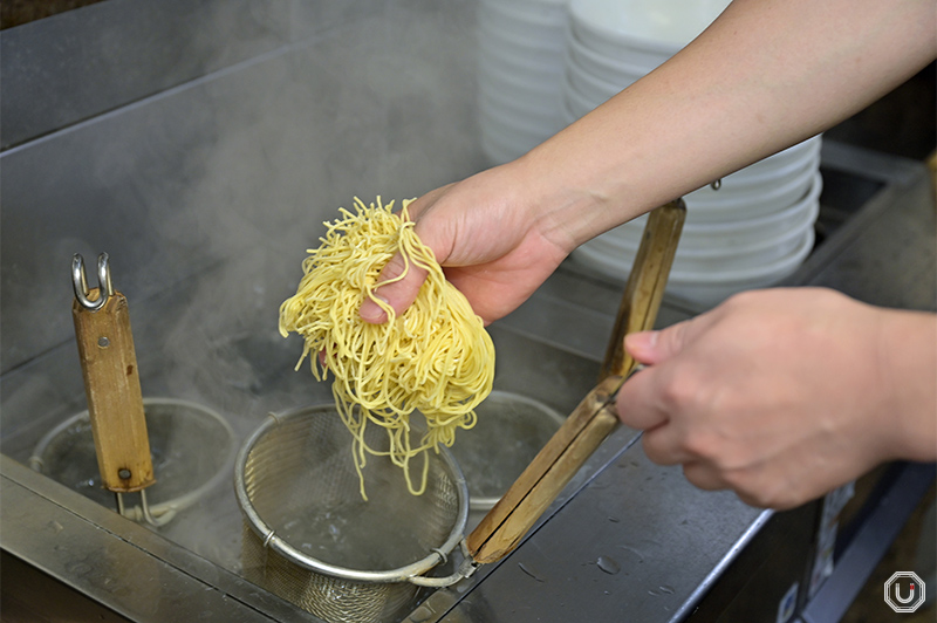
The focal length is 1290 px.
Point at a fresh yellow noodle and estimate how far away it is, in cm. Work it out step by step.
Location: (392, 349)
Opposite edges: (341, 209), (425, 487)
Size in pixels = sqrt((425 - 341)^2 + (487 - 209)^2) = 290 px
Actual size: about 17.0 cm
Depth = focal length * actual size / size in pixels = 1290 * 17.0 / 290 = 75.6 cm
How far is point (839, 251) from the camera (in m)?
1.09
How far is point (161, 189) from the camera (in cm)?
95.7
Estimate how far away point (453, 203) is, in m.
0.75
